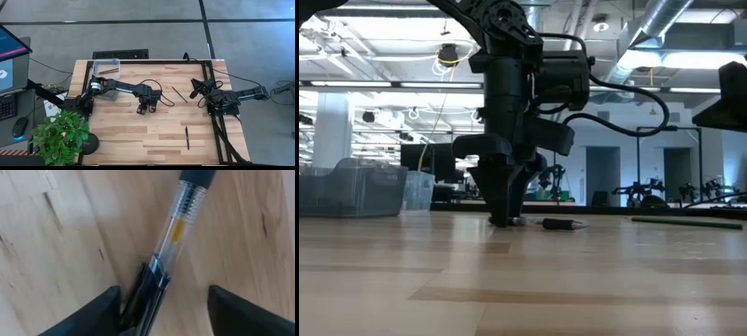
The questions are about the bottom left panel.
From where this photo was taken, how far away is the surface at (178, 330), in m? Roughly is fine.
It's roughly 0.10 m from the lens.
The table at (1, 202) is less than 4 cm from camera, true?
no
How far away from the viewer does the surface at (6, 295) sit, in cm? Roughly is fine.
It's roughly 9 cm from the lens.
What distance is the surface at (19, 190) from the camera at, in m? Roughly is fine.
Around 0.08 m.
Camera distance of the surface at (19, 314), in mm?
It's roughly 97 mm from the lens.
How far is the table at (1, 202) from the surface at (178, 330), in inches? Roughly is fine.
3 in or so.
